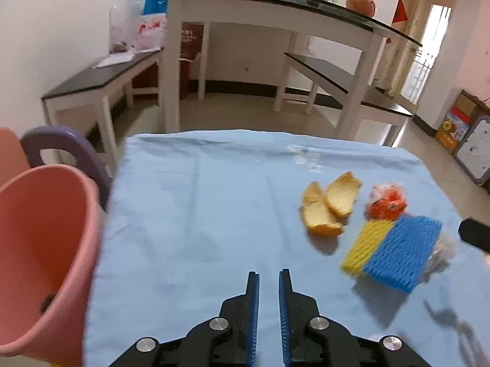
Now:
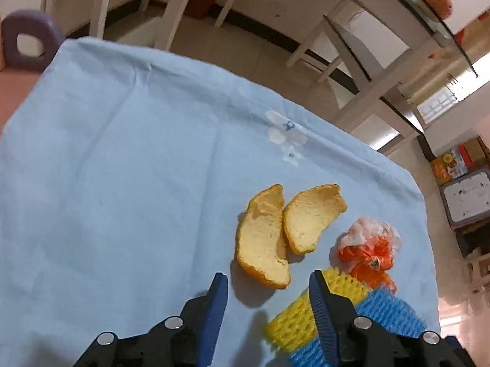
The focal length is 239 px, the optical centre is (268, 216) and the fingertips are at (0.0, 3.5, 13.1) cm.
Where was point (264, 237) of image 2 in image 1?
[319, 214]
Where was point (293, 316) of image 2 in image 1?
[355, 252]
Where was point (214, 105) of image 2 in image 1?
[254, 153]
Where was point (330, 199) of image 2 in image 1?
[349, 182]
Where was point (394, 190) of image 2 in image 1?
[395, 164]
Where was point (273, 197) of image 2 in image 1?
[314, 190]
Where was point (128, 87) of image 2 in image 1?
[194, 157]
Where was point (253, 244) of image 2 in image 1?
[314, 219]
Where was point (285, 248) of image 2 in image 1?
[334, 216]
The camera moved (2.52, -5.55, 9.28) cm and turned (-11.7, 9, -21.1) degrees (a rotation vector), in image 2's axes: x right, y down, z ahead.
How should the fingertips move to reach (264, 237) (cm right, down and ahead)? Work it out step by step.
In image 1: (319, 214)
Lens distortion: small
Corrected for the turn = (319, 214) rotated by (11.7, -9, 21.1) degrees = (288, 178)
Disparity in y = 178 - 237 = -59 px
Pixels from centre = 178 - 216 = -38 px
Depth = (focal length * move down - pixels from centre * move ahead) / disparity = (239 * (-5.55) - (-38) * 9.28) / (-59) = (-1326.45 - (-352.64)) / (-59) = -973.81 / (-59) = 16.5 cm
Right of the camera = (x - centre x) * depth / focal length = (264 - 268) * 16.5 / 239 = -0.3 cm
Down from the camera = (y - centre y) * depth / focal length = (237 - 216) * 16.5 / 239 = 1.4 cm
Offset = (right, down, depth) - fingertips = (-0.3, 1.4, 16.5) - (0.0, 3.5, 13.1) = (-0.3, -2.1, 3.4) cm
Between the fingers? no
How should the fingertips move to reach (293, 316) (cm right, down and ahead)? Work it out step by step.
In image 1: (355, 252)
Lens distortion: small
Corrected for the turn = (355, 252) rotated by (11.7, -9, 21.1) degrees = (305, 224)
Disparity in y = 224 - 316 = -92 px
Pixels from centre = 224 - 216 = 8 px
Depth = (focal length * move down - pixels from centre * move ahead) / disparity = (239 * (-5.55) - 8 * 9.28) / (-92) = (-1326.45 - 74.24) / (-92) = -1400.69 / (-92) = 15.2 cm
Right of the camera ~ 1.7 cm
Down from the camera ~ 6.8 cm
Offset = (right, down, depth) - fingertips = (1.7, 6.8, 15.2) - (0.0, 3.5, 13.1) = (1.7, 3.3, 2.1) cm
Between the fingers? no
